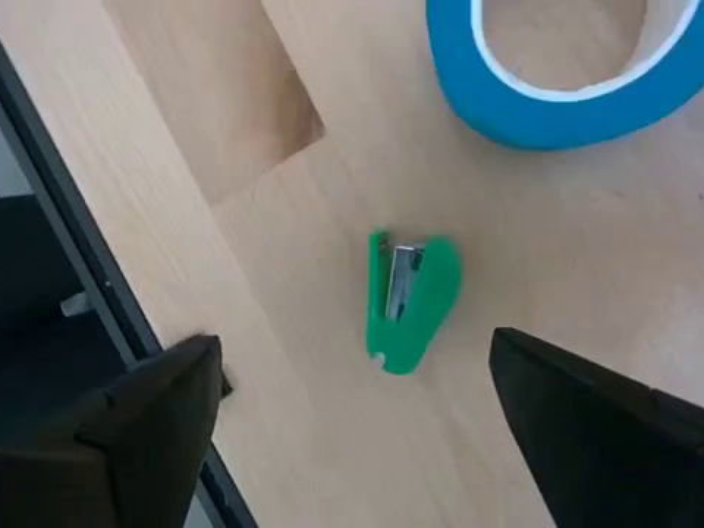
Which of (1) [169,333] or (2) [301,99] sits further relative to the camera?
(1) [169,333]

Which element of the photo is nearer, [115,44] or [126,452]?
[126,452]

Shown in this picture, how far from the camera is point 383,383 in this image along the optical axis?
0.15 metres

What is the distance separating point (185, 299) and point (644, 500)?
0.14m

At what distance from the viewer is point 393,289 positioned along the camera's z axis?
0.13 m

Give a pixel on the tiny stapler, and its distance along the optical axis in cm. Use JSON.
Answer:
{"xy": [409, 299], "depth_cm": 13.1}

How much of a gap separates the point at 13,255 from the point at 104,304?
0.36 metres

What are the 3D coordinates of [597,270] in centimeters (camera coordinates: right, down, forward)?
(6.6, 0.2, 13.3)

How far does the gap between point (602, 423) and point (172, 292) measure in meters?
0.14

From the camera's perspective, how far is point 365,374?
0.510 ft

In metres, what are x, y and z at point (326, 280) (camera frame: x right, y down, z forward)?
(-0.009, 0.005, 0.152)

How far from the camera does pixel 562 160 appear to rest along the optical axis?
12.9 centimetres

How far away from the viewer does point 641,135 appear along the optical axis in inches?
4.89

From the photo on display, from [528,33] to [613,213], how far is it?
5.1 cm

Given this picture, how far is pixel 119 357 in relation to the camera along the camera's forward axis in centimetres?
18.2

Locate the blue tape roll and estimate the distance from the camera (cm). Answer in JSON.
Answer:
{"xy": [572, 74], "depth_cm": 12.4}

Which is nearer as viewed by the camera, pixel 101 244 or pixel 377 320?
pixel 377 320

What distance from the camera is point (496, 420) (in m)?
0.15

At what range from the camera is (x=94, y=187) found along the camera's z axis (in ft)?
0.54
